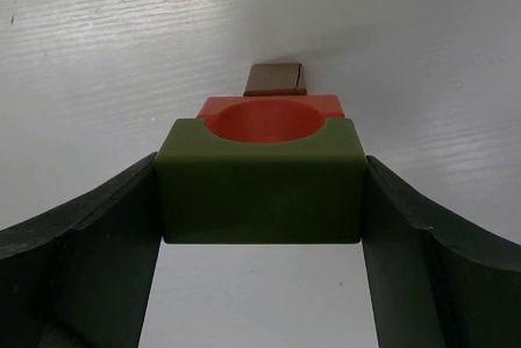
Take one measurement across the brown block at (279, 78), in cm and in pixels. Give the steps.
True size ≈ 2.8 cm
Endpoints: (247, 80), (303, 78)
Apparent size = √((303 − 247)² + (80 − 78)²) = 56 px
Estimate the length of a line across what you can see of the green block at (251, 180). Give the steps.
True size ≈ 5.8 cm
Endpoints: (158, 180), (363, 180)
Apparent size = 363 − 158 = 205 px
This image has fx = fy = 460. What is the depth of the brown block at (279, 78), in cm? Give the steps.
Distance from the camera = focal length × true size / apparent size = 460 × 2.8 / 56 = 23.0 cm
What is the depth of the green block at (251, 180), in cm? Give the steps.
Distance from the camera = focal length × true size / apparent size = 460 × 5.8 / 205 = 13.0 cm
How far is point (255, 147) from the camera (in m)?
0.134
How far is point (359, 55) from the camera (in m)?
0.262
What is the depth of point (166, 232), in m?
0.137
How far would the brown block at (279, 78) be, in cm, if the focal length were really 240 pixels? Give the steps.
Distance from the camera = focal length × true size / apparent size = 240 × 2.8 / 56 = 12.0 cm
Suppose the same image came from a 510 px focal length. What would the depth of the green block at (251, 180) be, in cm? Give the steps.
Distance from the camera = focal length × true size / apparent size = 510 × 5.8 / 205 = 14.4 cm
